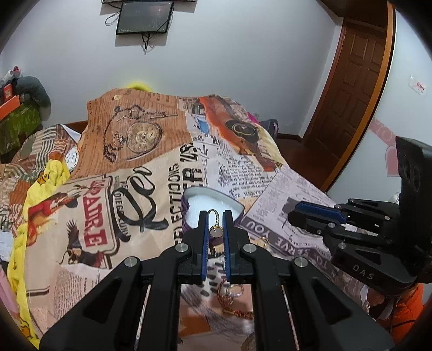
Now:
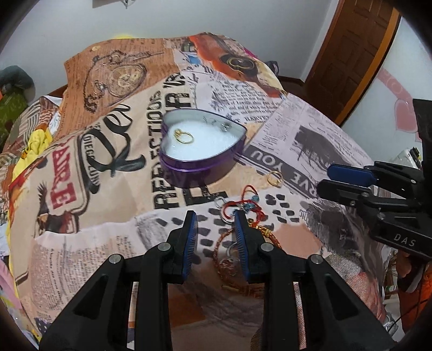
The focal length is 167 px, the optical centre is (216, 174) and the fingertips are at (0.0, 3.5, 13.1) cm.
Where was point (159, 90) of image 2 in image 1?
[177, 162]
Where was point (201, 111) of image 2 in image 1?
[211, 189]
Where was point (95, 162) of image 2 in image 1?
[124, 216]
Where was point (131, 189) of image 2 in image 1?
[157, 244]
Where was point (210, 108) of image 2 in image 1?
[217, 184]
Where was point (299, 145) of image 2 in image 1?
[285, 215]
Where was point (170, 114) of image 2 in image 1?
[187, 190]
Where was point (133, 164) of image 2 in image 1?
[158, 225]
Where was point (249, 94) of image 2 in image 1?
[249, 170]
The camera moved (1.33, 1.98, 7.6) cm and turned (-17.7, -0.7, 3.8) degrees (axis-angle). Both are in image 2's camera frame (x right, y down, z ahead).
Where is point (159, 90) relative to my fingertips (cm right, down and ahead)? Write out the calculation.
Same point in image 1: (177, 162)
Lens distortion: too large to triangulate
Depth by eye ~ 24.3 cm
Right of the camera ~ -9.6 cm
Down from the camera ~ -14.2 cm
Offset = (right, down, depth) - fingertips = (-9.6, -14.2, 24.3) - (0.0, 3.5, 13.1) = (-9.6, -17.7, 11.2) cm
Between the fingers? no
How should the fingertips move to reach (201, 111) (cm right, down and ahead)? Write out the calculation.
Same point in image 1: (211, 189)
Lens distortion: too large to triangulate
Depth by eye ~ 20.1 cm
Right of the camera ~ -1.9 cm
Down from the camera ~ -8.0 cm
Offset = (right, down, depth) - fingertips = (-1.9, -8.0, 20.1) - (0.0, 3.5, 13.1) = (-1.9, -11.5, 7.0) cm
Between the fingers? no
